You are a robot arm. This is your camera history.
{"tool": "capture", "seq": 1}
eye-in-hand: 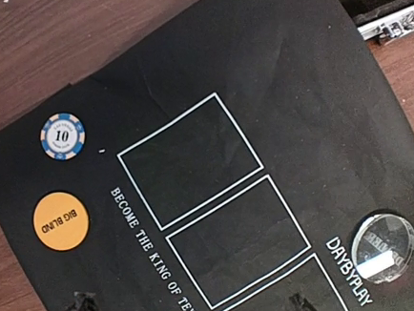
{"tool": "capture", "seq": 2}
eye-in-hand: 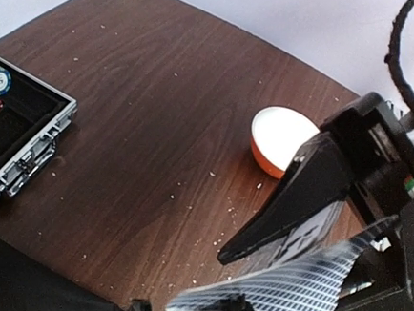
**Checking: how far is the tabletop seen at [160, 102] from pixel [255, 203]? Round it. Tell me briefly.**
It comes to 0.21 m.

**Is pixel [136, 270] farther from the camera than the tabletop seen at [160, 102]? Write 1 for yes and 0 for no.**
0

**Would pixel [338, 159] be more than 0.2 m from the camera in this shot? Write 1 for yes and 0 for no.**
0

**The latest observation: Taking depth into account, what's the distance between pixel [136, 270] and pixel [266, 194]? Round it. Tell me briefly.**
Close to 0.20 m.

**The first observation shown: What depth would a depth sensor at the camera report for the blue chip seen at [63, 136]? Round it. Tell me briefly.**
Estimated at 0.26 m.

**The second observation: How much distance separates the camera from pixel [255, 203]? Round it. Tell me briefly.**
It's about 0.42 m away.

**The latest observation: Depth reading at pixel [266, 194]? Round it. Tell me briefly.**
Maybe 0.43 m.

